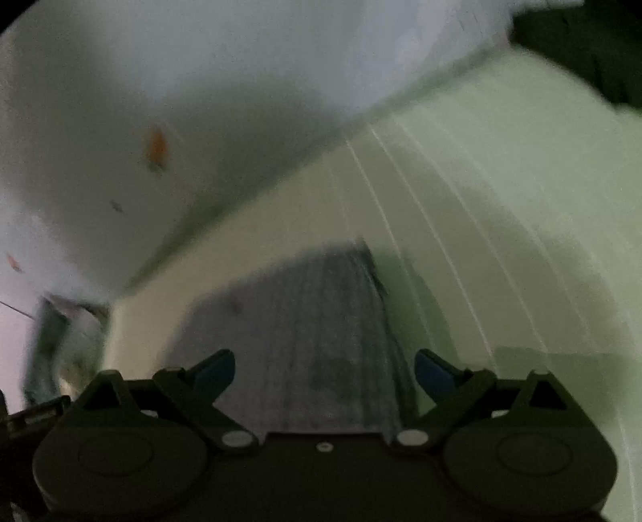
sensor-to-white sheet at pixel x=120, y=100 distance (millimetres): 215
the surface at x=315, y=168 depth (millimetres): 370
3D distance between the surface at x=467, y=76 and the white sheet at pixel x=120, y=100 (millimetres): 422
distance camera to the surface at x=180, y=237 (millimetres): 449
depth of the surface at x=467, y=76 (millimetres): 299
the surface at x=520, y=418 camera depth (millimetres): 55
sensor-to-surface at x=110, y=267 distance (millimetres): 459
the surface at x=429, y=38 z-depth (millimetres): 240
